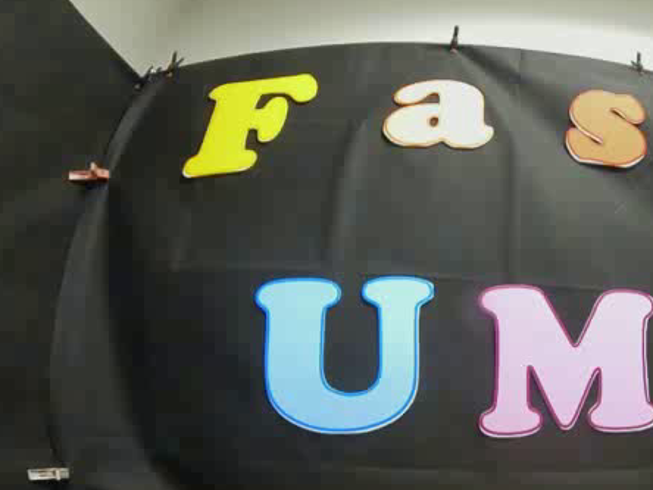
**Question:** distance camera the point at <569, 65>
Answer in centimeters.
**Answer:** Around 111.5 cm.

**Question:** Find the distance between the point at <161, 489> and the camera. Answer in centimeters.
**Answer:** Around 80.8 cm.

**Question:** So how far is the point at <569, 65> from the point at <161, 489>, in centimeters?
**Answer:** Around 146.9 cm.

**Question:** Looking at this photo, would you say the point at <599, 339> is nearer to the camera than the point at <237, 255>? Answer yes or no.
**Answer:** Yes.

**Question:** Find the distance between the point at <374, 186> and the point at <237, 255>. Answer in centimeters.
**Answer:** Around 31.0 cm.

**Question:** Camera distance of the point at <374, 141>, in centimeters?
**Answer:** Around 104.1 cm.

